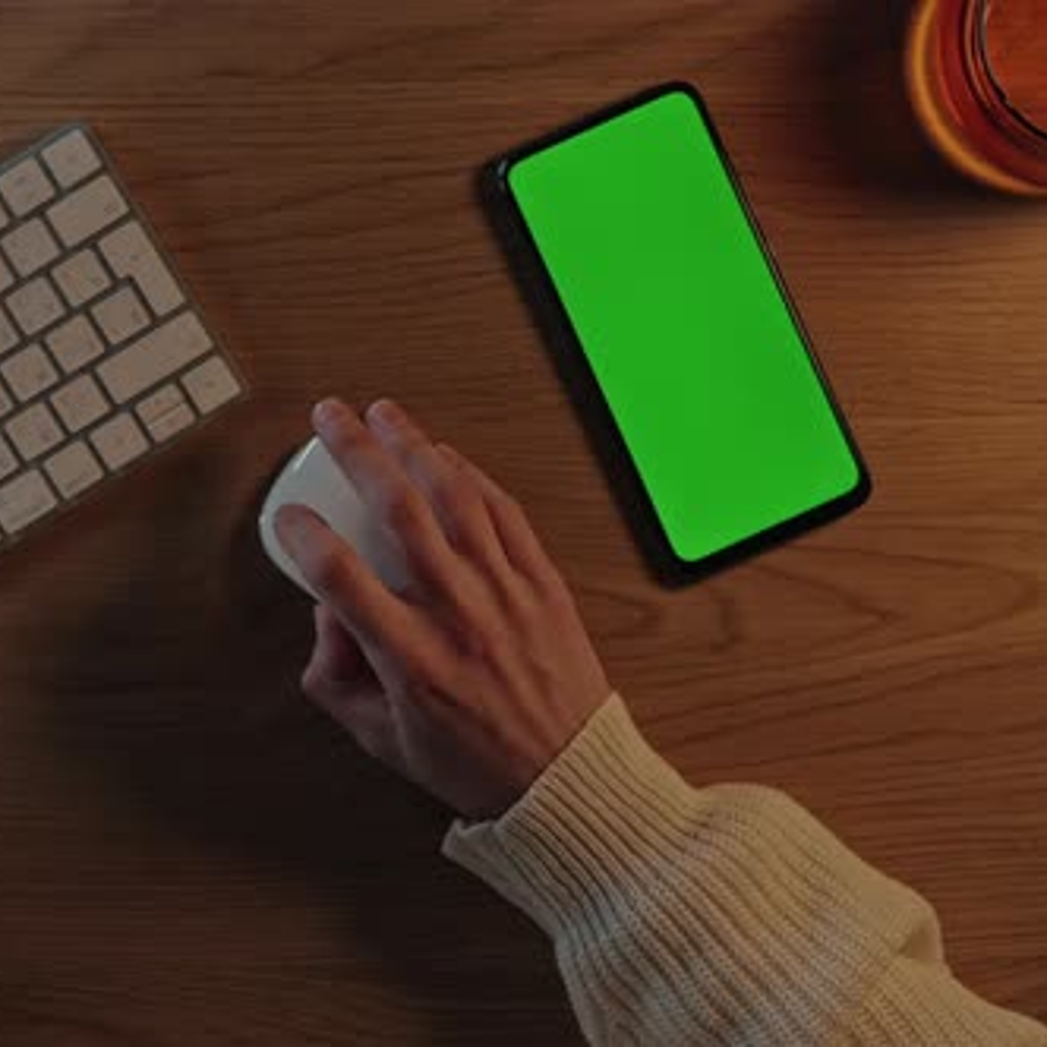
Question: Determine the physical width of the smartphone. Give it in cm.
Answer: About 8.0 centimetres across.

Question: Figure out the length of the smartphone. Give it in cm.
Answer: I'd put the smartphone at 16.4 centimetres.

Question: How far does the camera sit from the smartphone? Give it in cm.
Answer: That's 88.4 centimetres.

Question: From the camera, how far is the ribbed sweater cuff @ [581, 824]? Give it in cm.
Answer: It's 85.8 centimetres away.

